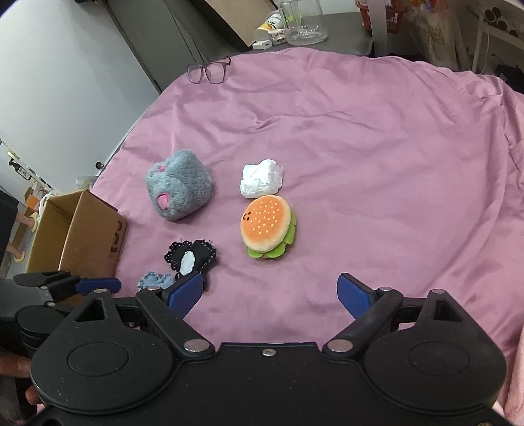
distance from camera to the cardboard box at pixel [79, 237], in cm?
24.4 cm.
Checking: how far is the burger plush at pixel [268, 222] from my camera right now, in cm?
22.1 cm.
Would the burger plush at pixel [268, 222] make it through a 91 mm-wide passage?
Yes.
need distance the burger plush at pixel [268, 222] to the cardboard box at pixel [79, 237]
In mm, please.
245 mm.
